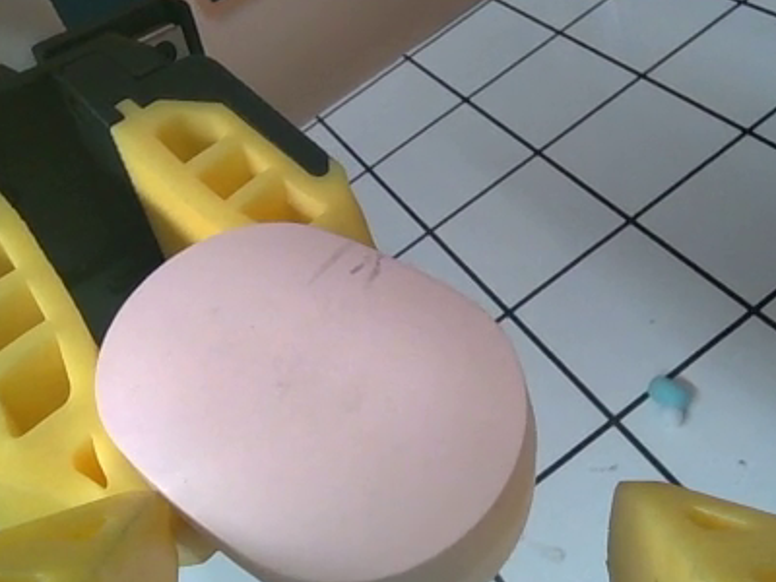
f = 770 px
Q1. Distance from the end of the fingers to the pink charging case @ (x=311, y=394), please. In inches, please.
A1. 0.8 in.

